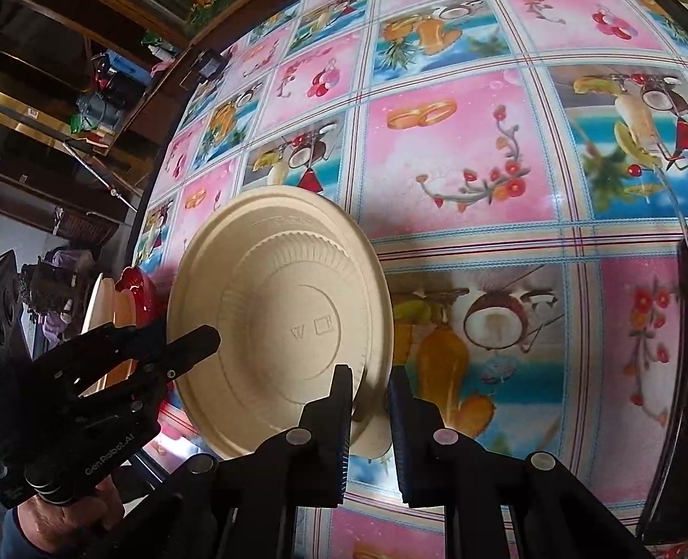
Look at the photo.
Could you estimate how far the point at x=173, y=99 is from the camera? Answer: Roughly 1224 millimeters.
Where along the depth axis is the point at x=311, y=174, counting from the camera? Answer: Roughly 251 millimeters.
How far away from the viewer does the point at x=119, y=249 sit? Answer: Roughly 2939 millimeters.
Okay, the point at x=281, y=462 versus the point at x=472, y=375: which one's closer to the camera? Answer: The point at x=281, y=462.
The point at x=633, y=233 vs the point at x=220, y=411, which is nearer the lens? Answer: The point at x=633, y=233.
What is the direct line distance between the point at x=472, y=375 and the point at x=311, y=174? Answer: Roughly 193 millimeters.
